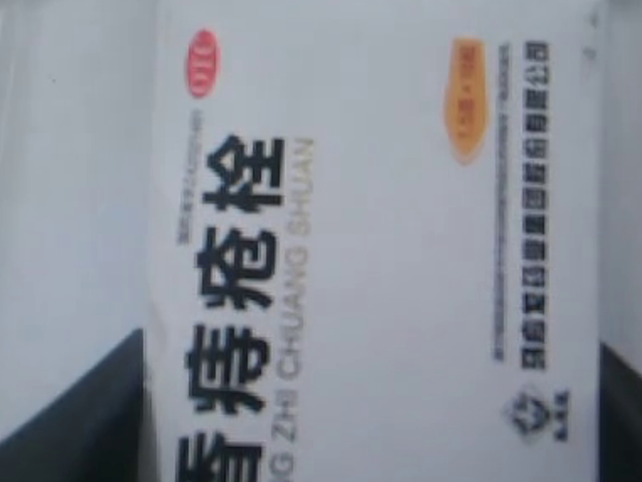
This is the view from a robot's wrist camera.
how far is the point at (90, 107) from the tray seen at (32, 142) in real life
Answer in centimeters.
about 1.8 cm
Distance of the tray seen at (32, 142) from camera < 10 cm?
no
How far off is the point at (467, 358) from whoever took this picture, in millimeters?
about 90 mm
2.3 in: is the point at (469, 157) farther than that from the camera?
yes
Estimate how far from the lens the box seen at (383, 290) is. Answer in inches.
about 3.6 in
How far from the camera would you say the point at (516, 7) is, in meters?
about 0.093 m
